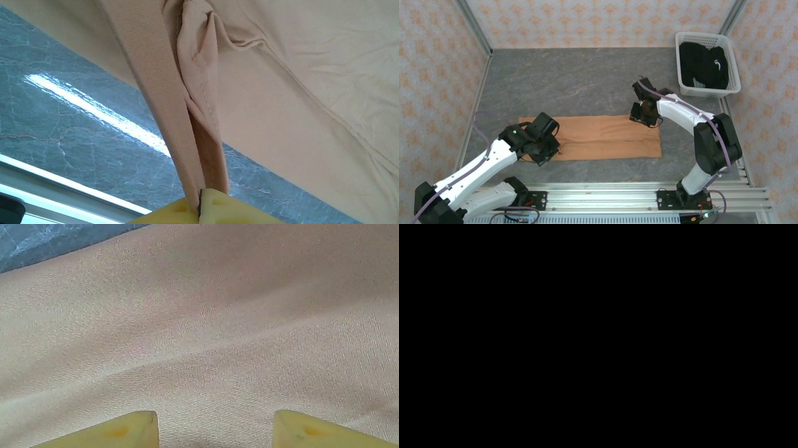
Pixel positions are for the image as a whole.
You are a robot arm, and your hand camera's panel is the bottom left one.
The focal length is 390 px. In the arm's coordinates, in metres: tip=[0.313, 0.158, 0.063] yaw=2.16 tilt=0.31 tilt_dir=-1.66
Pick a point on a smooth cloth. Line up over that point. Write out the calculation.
Smooth cloth: at (290, 324)
Going straight down, the gripper lands at: (248, 347)
Error right in the picture: about 0.014 m
Error up in the picture: about 0.010 m
Picture right, in the arm's axes = (cos(yaw), sin(yaw)) = (cos(2.16), sin(2.16)) = (-0.556, 0.831)
Picture up, in the arm's axes = (-sin(yaw), cos(yaw)) = (-0.831, -0.556)
Move = error right * picture right + error up * picture up = 0.014 * (-0.556, 0.831) + 0.010 * (-0.831, -0.556) = (-0.016, 0.006) m
Target = tip + move = (0.313, 0.158) + (-0.016, 0.006) = (0.297, 0.164) m
Length of the move = sqrt((-0.016)^2 + 0.006^2) = 0.017 m
Lined up before the move (within 0.02 m)? 0.017 < 0.02, so yes
